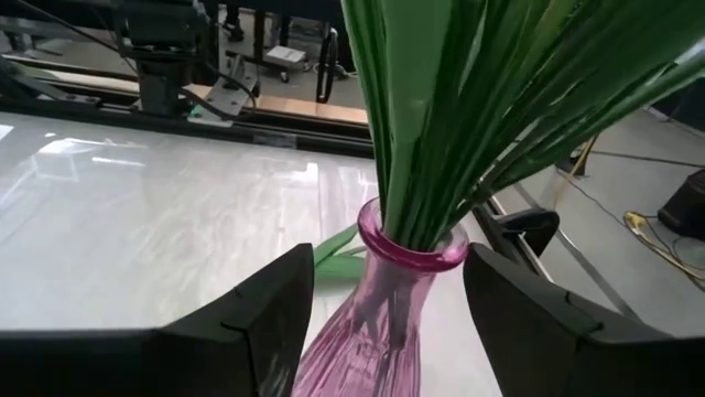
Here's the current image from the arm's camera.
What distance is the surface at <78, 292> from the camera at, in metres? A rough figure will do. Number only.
0.23
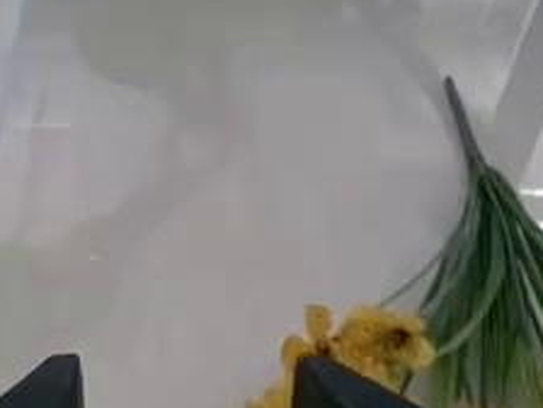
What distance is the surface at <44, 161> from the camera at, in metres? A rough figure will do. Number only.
0.35
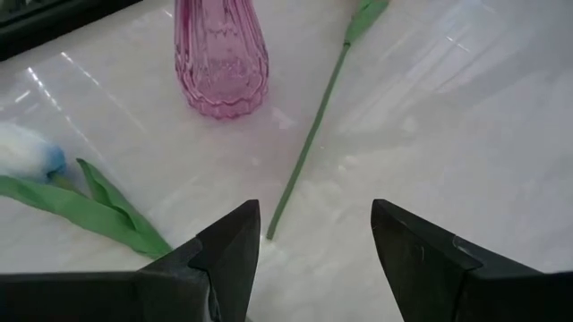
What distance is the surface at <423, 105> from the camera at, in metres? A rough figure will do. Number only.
0.25
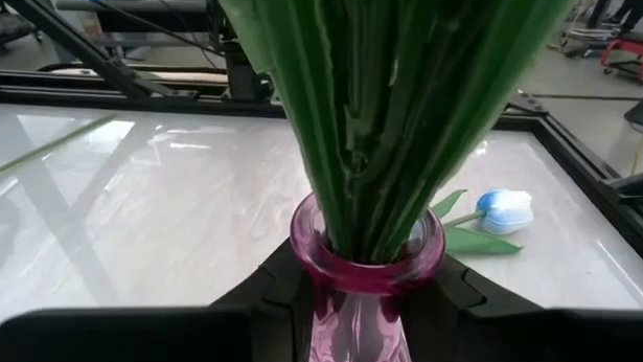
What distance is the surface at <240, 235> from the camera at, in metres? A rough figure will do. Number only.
0.27
